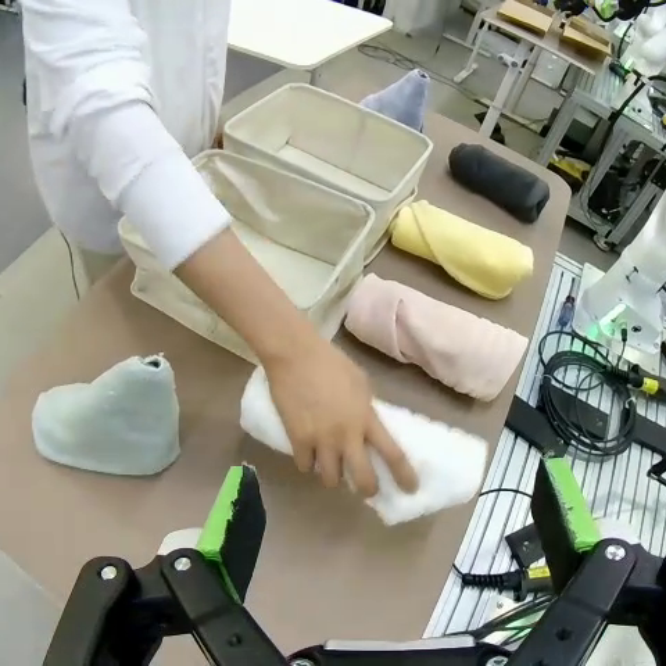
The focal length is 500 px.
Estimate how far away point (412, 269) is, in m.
0.796
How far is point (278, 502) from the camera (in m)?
0.541
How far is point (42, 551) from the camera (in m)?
0.424
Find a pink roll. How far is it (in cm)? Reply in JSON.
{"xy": [464, 350], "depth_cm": 63.7}
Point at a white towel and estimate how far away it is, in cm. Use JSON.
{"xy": [448, 457], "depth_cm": 48.2}
